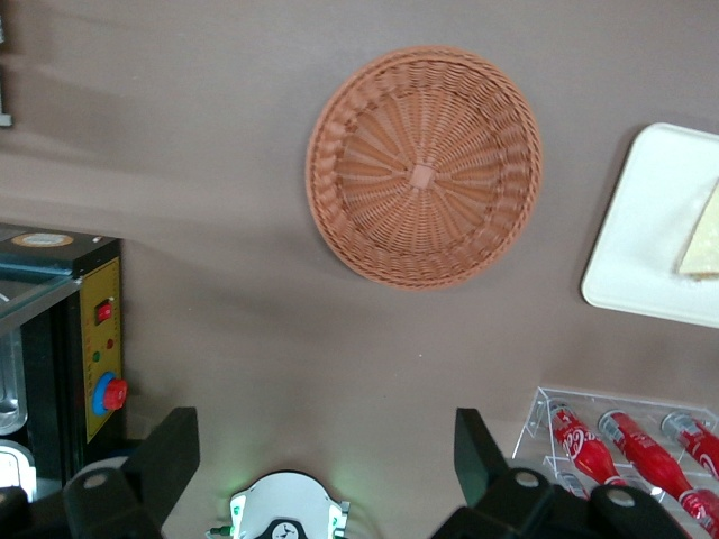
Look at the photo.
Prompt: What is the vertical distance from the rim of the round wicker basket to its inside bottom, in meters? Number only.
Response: 0.04

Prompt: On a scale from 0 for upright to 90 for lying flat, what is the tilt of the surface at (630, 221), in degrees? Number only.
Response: 89

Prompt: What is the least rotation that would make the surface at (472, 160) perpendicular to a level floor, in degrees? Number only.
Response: 89

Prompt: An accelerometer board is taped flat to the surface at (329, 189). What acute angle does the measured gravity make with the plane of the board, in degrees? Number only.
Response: 40

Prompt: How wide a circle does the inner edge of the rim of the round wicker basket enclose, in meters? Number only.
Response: 0.28

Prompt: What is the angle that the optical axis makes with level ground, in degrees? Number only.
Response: 73

